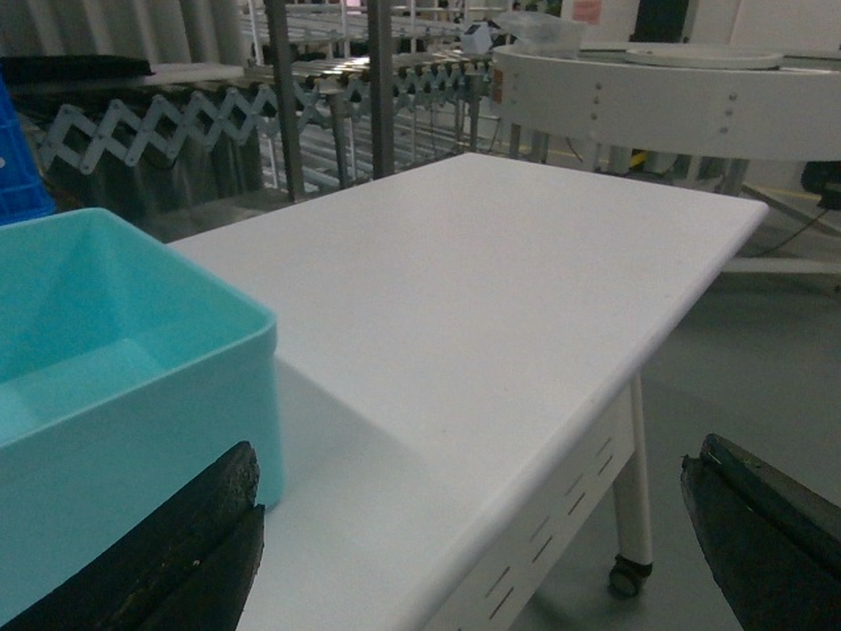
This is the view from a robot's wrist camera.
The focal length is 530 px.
To grasp the blue box located at x=138, y=360, the jaws have to slide left.
The axial distance from the jaws to the blue box located at x=138, y=360 is 244 mm.
